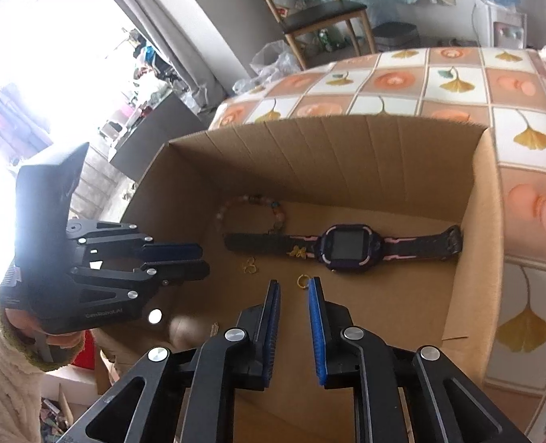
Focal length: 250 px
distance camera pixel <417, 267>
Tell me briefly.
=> Looks like 6.8 in.
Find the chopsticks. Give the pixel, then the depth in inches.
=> I'd need a view that shows the chopsticks, and this one doesn't.
